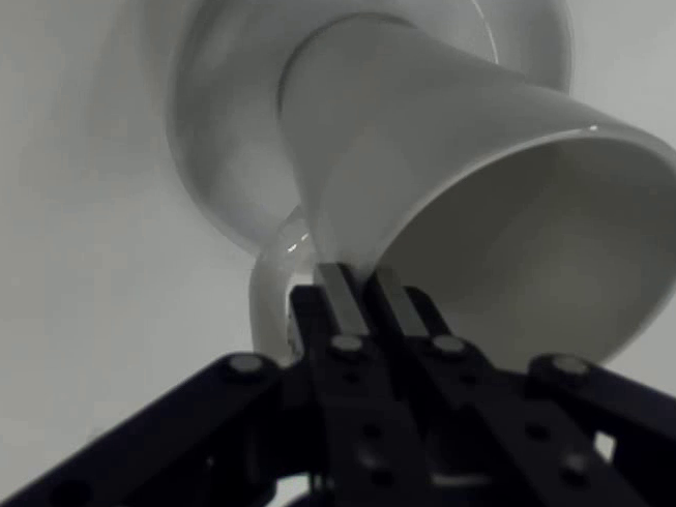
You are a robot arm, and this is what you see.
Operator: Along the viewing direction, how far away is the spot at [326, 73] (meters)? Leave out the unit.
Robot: 0.23
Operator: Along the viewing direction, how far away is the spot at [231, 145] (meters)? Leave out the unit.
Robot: 0.27
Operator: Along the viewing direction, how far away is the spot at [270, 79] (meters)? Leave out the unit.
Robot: 0.26
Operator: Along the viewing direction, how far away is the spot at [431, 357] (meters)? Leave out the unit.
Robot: 0.13
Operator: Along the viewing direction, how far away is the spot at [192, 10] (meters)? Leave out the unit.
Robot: 0.25
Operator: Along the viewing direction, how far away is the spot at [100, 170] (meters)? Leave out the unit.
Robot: 0.27
